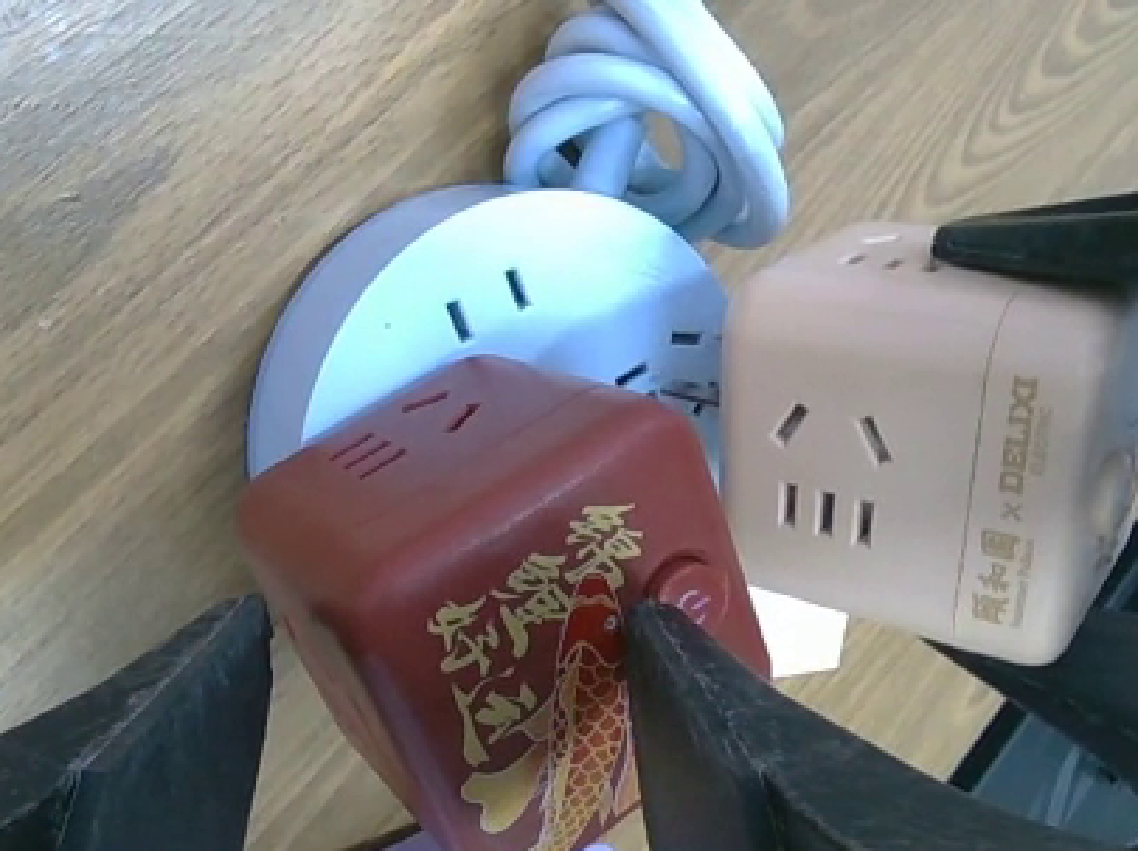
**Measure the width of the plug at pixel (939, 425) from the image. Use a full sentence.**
The width across the plug at pixel (939, 425) works out to 6.3 cm.

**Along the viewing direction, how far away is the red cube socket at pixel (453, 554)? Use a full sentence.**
In this image, the depth of the red cube socket at pixel (453, 554) is roughly 13.2 cm.

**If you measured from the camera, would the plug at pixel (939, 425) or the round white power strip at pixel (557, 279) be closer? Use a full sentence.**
Measured from the camera, the closer of the plug at pixel (939, 425) and the round white power strip at pixel (557, 279) is the plug.

